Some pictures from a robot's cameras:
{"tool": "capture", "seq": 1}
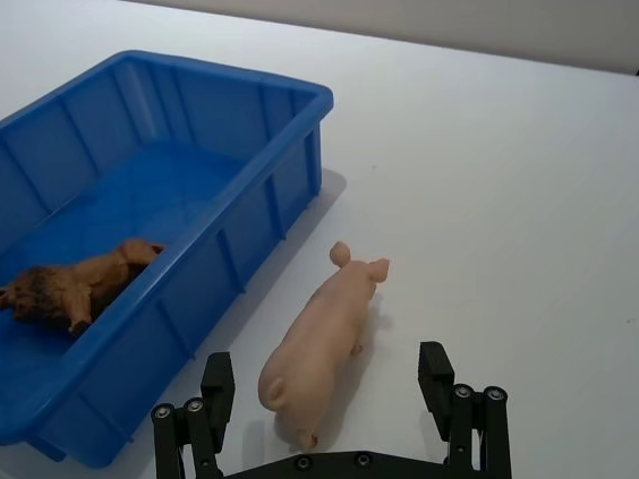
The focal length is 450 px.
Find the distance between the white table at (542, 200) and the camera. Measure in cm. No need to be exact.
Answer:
30 cm
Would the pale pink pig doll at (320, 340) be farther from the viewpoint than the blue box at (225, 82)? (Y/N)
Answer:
N
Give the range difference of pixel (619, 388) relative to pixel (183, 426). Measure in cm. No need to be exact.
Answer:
7 cm
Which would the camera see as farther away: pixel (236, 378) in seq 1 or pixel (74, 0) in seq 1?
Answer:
pixel (74, 0) in seq 1
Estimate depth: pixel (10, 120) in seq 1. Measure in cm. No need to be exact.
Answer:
27 cm
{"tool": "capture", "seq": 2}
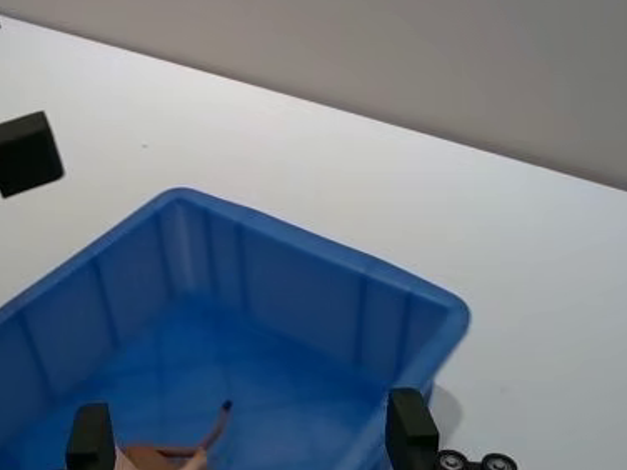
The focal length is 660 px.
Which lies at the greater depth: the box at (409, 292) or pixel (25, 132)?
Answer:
the box at (409, 292)
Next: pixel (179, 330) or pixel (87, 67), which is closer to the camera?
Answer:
pixel (179, 330)
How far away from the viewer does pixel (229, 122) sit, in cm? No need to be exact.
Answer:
56 cm
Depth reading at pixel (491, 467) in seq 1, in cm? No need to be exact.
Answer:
13 cm
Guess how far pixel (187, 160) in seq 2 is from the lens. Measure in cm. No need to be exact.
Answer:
52 cm
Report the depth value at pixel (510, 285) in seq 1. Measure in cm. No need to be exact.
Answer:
26 cm
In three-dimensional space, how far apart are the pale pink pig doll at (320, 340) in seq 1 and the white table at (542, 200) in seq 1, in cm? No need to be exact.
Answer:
20 cm
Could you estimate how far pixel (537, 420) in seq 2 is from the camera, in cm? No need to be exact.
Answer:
34 cm
